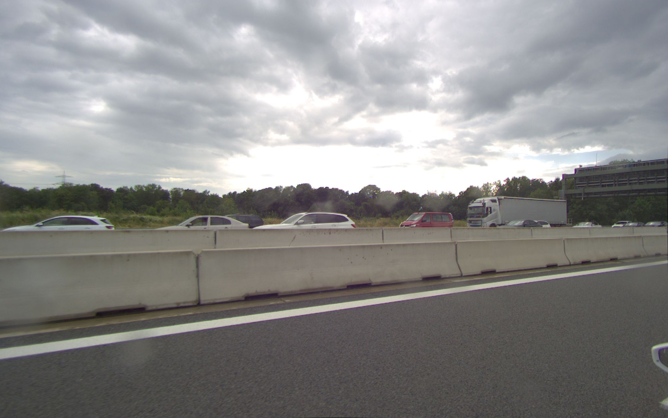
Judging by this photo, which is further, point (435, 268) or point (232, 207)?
point (232, 207)

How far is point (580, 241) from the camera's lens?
38.4 feet

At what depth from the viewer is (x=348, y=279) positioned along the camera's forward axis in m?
6.81

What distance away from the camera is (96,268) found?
15.8 feet

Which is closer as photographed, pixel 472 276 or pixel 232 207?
pixel 472 276

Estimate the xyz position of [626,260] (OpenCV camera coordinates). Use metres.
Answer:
(9.41, 1.53, 11.11)

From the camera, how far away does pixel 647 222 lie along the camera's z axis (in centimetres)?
2555

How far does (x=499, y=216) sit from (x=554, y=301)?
35.7 m

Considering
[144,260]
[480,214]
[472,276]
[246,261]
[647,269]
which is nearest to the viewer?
[144,260]

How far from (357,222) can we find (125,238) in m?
8.84

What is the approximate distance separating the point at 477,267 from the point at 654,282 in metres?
3.78

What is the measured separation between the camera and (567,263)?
1075 centimetres

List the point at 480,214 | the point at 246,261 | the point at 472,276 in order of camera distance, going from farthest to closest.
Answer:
the point at 480,214 → the point at 472,276 → the point at 246,261

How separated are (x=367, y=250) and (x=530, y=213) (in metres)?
40.9

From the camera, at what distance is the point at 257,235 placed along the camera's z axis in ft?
34.3

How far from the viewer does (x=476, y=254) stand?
8955 mm

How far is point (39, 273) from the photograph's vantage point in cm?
448

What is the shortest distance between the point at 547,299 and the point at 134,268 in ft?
22.2

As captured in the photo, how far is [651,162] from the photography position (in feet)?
178

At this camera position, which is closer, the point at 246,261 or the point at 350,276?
the point at 246,261

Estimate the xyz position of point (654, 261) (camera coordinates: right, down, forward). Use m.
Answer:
(10.42, 1.57, 11.21)

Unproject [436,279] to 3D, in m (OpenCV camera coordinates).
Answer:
(2.29, 1.48, 7.84)

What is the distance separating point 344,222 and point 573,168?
68.3 metres
